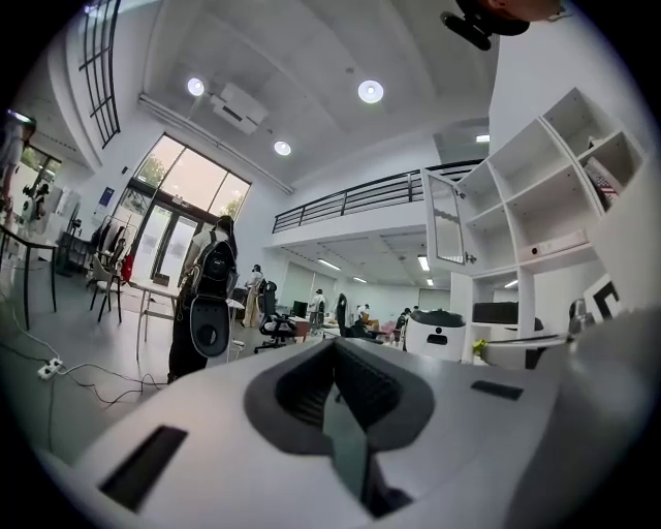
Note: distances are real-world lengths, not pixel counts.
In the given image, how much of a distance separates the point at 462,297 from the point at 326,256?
171.12 inches

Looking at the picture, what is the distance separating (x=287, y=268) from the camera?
18.925ft

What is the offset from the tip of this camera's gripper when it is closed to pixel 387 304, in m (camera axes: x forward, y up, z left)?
(6.216, -1.630, -2.405)

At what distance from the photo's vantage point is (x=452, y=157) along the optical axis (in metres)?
2.507

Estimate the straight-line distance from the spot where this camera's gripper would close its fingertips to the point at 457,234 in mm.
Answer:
967

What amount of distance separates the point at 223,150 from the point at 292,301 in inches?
231.21

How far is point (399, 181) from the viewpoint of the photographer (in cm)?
285.7

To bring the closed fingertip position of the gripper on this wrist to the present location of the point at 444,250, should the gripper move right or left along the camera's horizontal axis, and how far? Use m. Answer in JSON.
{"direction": "right", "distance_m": 0.575}

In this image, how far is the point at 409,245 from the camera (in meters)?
3.465

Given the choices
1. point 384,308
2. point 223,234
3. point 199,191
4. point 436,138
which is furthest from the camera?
point 384,308

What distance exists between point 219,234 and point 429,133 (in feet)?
15.443

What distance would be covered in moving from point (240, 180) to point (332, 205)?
11.493 ft

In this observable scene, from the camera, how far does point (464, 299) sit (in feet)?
5.165

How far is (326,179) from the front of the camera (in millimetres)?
4444

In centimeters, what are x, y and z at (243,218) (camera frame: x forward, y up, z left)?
(457.3, 151.1, 285.8)

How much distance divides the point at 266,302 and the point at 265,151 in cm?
515.1

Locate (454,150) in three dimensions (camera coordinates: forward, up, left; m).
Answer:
(2.482, 2.591, -2.792)

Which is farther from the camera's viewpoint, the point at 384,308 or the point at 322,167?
the point at 384,308

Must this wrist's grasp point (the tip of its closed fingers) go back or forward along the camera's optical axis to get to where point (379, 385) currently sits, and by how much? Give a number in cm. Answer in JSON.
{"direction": "back", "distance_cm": 4.7}

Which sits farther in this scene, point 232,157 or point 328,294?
point 328,294

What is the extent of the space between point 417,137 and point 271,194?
5001mm

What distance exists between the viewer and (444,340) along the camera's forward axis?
3.370 feet

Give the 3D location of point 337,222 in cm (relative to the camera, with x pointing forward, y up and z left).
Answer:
(336.7, 93.3, -13.3)

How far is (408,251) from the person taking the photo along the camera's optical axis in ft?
12.369

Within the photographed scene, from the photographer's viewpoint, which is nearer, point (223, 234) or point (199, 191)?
point (223, 234)

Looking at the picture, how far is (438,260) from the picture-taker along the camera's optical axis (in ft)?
2.232

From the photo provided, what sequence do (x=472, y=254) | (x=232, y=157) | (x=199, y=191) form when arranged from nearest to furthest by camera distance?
(x=472, y=254) < (x=199, y=191) < (x=232, y=157)
